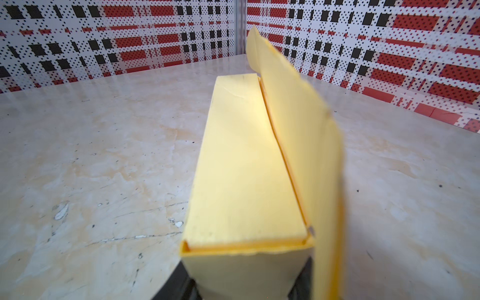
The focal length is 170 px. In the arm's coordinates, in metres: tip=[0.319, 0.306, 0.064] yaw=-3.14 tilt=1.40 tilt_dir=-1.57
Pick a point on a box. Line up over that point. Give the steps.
Box: pixel (241, 169)
Going straight down, the gripper lands at: (241, 242)
Error right in the image ~ -0.001 m
Error up in the image ~ 0.009 m
Image right, in the arm's axes = (cos(yaw), sin(yaw)) = (cos(-3.14), sin(-3.14)) = (-1.000, -0.002)
Image up, in the arm's axes = (-sin(yaw), cos(yaw)) = (0.002, -1.000)
Move = error right * image right + error up * image up = -0.001 * (-1.000, -0.002) + 0.009 * (0.002, -1.000) = (0.001, -0.009) m
Target = tip + move = (0.319, 0.306) + (0.001, -0.009) = (0.320, 0.297) m
Distance to move = sqrt(0.001**2 + (-0.009)**2) = 0.009 m
Already lined up (within 0.02 m)? 0.009 < 0.02, so yes
